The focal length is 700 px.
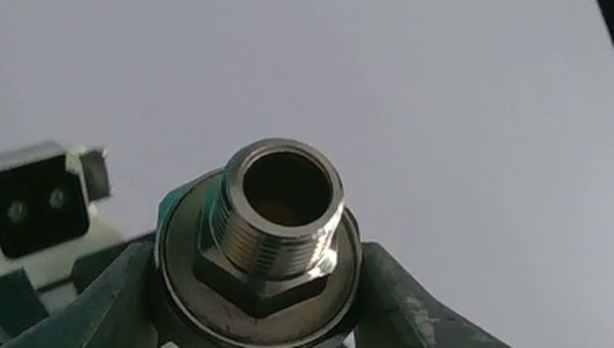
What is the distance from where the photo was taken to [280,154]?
120 mm

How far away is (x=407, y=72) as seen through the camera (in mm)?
900

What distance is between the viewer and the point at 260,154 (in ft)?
0.39

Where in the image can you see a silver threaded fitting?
(278, 214)

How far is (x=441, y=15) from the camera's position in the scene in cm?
91.9

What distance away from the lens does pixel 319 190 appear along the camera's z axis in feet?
0.40

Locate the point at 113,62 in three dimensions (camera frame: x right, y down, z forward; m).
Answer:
(-0.238, -0.137, 0.845)

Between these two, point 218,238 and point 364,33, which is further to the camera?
point 364,33

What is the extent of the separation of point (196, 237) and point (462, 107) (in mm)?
814

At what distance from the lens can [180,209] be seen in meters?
0.13

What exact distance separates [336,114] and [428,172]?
136 millimetres

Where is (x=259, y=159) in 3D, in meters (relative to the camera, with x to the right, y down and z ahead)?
(-0.008, -0.002, 0.119)

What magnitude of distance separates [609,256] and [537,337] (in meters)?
0.14

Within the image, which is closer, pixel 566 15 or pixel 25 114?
pixel 25 114

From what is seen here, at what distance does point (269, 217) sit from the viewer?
125 millimetres

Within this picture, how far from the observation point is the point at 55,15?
0.84m

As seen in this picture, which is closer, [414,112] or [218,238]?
[218,238]

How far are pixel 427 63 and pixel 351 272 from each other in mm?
805
